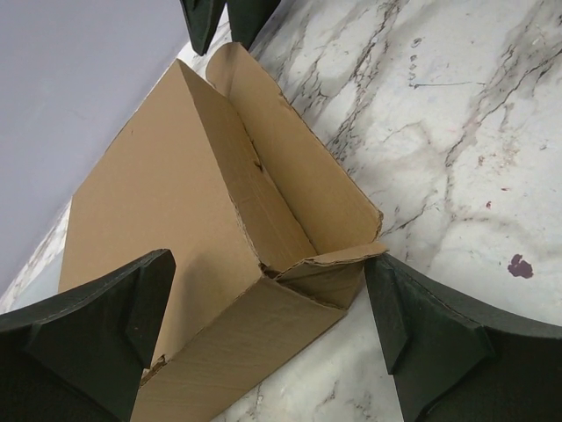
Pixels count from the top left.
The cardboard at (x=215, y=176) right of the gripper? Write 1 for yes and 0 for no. 0
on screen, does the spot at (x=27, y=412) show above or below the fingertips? below
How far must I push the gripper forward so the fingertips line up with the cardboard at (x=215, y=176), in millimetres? ~44 millimetres
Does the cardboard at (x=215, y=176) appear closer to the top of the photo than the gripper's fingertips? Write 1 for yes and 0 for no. 1
